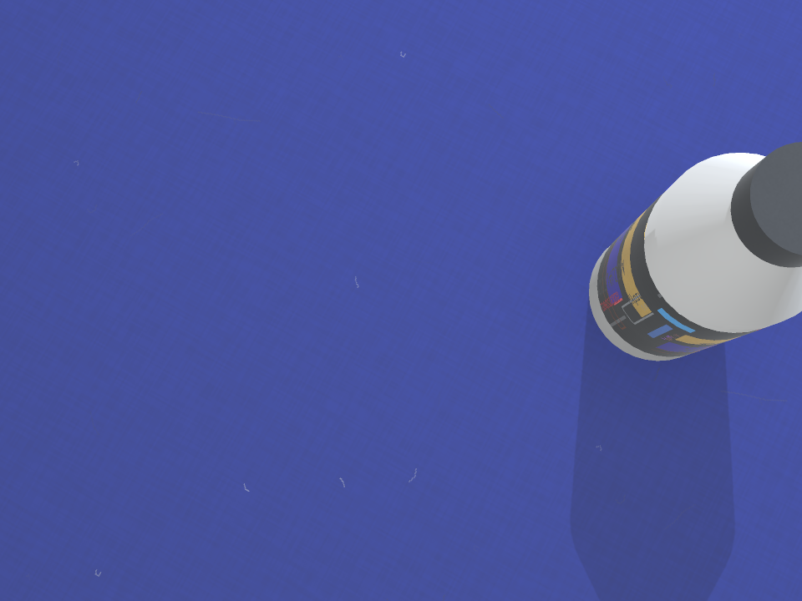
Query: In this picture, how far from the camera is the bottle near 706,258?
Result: approximately 24.7 cm
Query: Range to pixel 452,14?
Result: approximately 37.5 cm
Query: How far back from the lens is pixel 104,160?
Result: approximately 36.2 cm
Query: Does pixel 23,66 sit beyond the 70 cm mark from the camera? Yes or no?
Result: no
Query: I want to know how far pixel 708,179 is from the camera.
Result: approximately 25.3 cm
